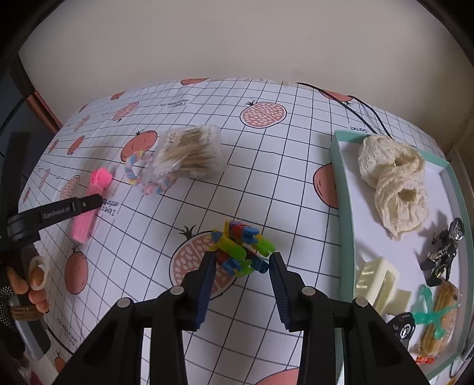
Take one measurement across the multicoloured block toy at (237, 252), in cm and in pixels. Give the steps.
Physical span ≈ 3.4 cm
Endpoints: (223, 267), (259, 231)
Apparent span = √((259 - 223)² + (267 - 231)²) = 51 px
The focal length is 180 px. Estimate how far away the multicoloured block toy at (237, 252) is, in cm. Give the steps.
Distance = focal length · physical span / apparent span = 180 · 3.4 / 51 = 12.0 cm
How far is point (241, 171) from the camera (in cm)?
19.3
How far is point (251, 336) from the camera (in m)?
0.123
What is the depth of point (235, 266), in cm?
11.7
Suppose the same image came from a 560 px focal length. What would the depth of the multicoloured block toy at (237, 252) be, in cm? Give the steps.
Distance = focal length · physical span / apparent span = 560 · 3.4 / 51 = 37.3 cm
